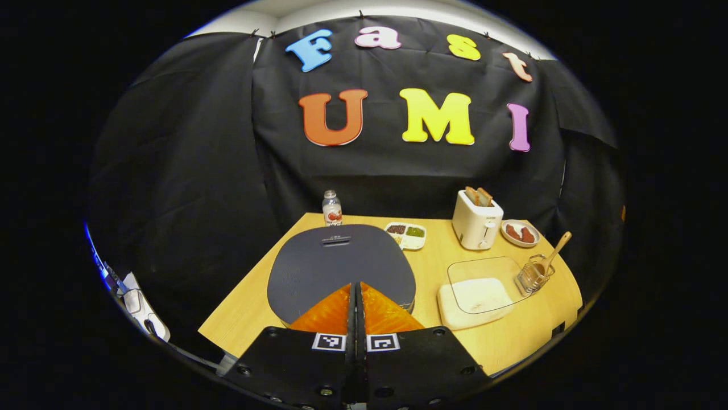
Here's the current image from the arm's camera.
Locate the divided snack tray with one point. (406, 233)
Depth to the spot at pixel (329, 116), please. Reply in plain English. The distance between the camera and the spot at pixel (329, 116) comes out to 717 mm.
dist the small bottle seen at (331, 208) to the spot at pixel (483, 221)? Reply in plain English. The distance of the small bottle seen at (331, 208) from the spot at pixel (483, 221) is about 492 mm.
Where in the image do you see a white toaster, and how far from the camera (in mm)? (476, 219), 479 mm
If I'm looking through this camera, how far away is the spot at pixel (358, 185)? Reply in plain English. From the viewpoint of this photo, the spot at pixel (358, 185) is 837 mm away.
